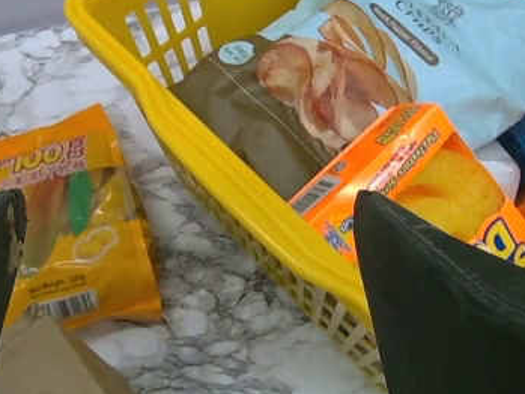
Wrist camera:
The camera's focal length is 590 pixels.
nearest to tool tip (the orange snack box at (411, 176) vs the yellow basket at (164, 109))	the yellow basket
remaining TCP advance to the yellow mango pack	14.8 cm
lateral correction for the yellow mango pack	left
